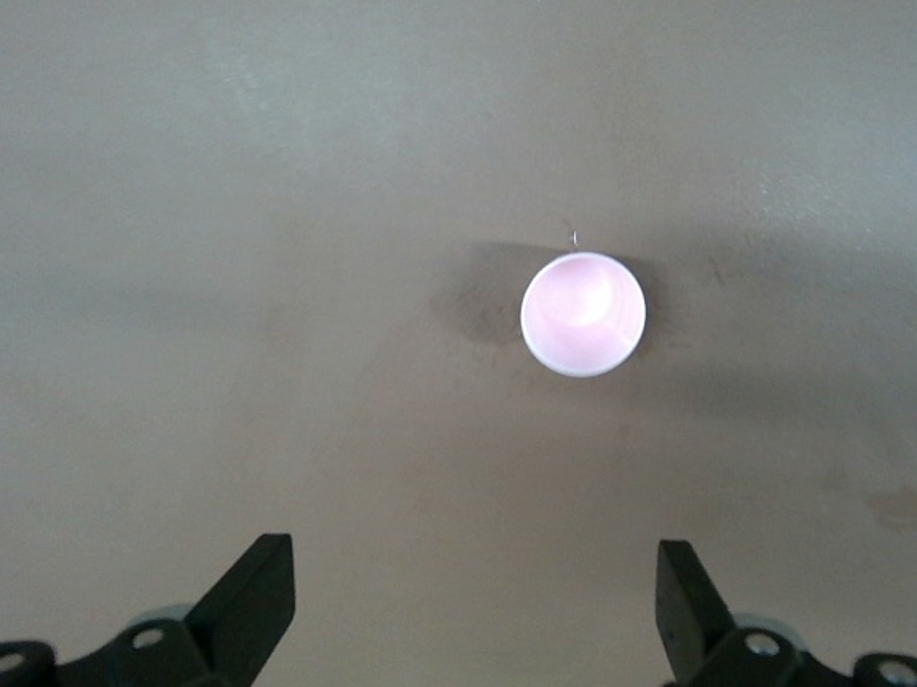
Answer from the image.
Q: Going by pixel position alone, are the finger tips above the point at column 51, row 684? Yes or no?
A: Yes.
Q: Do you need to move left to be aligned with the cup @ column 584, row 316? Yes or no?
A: no
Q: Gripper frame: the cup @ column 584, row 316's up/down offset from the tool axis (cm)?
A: You need 5.5 cm up.
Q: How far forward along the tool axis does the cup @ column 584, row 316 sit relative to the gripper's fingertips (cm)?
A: About 27.2 cm, forward only.
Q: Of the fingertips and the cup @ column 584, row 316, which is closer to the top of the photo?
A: The cup @ column 584, row 316 is nearer the top of the photo than the fingertips.
